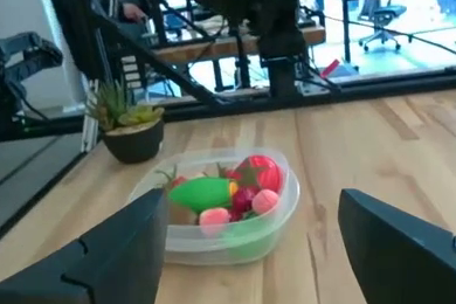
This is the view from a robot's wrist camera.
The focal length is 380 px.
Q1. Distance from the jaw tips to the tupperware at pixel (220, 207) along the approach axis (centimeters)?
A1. 23.4 centimeters more.

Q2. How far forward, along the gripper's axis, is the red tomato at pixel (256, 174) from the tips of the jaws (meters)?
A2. About 0.271 meters.

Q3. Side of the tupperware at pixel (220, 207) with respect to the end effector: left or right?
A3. Left, as far as I can tell.

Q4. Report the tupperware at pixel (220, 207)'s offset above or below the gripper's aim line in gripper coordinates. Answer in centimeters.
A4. Move 14.0 centimeters down.

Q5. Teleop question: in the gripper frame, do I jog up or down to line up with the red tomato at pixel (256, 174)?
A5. Shift down.

